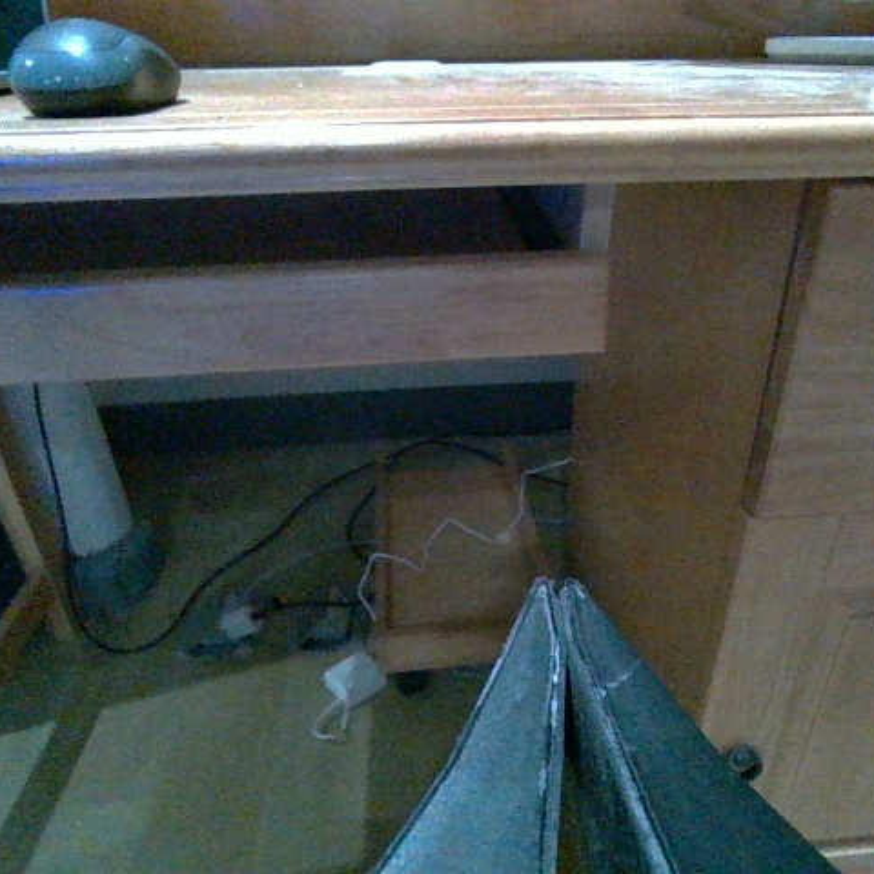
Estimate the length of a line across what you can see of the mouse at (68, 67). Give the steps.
Physical size ≈ 7.7 cm
Opposite edges: (7, 71), (173, 61)
Size in the image = √((173 - 7)² + (71 - 61)²) = 166 px
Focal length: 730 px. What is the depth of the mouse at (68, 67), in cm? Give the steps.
Depth = focal length · physical size / size in the image = 730 · 7.7 / 166 = 33.9 cm
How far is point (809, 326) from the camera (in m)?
0.378
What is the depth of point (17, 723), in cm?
106.6
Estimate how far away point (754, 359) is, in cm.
42.5
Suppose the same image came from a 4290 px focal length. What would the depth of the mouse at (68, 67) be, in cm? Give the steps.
Depth = focal length · physical size / size in the image = 4290 · 7.7 / 166 = 199.0 cm
